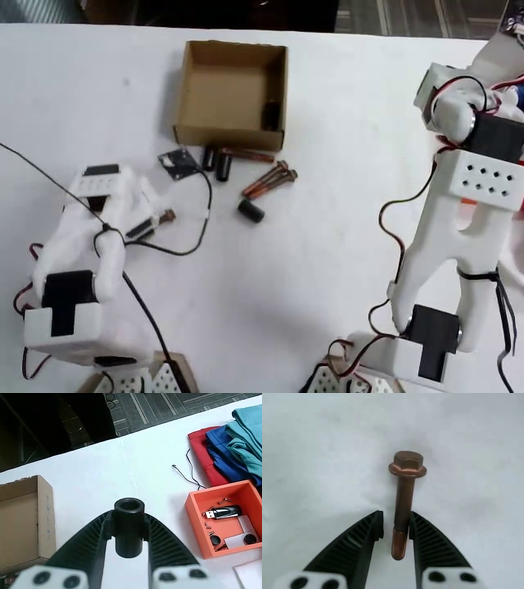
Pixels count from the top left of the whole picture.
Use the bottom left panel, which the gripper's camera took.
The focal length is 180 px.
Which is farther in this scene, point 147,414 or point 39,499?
point 147,414

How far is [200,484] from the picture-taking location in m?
0.352

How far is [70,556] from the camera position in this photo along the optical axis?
0.089 m

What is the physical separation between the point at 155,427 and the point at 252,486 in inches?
9.27

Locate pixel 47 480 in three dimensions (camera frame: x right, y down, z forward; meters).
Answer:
(-0.187, -0.023, 0.396)

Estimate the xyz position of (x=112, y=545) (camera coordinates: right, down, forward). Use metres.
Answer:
(-0.039, 0.095, 0.324)

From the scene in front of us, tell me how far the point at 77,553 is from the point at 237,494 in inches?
12.31

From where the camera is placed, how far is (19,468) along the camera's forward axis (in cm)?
41.9

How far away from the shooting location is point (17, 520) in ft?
1.188

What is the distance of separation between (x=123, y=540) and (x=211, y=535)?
22.4 cm

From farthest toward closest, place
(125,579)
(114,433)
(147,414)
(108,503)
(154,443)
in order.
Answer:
1. (147,414)
2. (114,433)
3. (154,443)
4. (108,503)
5. (125,579)

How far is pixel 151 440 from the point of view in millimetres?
410

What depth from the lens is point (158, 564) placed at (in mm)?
86

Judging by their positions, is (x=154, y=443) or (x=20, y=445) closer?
(x=154, y=443)

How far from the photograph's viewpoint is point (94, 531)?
110 millimetres

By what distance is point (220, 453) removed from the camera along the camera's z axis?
0.345 metres

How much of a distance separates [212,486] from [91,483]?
0.782 ft
